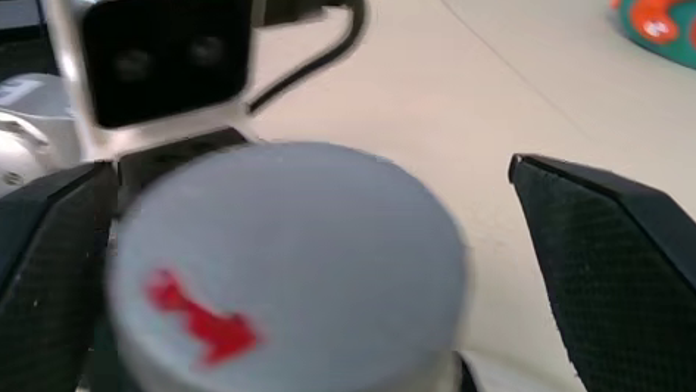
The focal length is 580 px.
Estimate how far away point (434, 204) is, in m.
0.086
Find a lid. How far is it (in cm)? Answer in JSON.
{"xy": [286, 263], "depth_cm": 7.3}
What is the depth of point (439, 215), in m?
0.084
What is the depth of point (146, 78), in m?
0.141
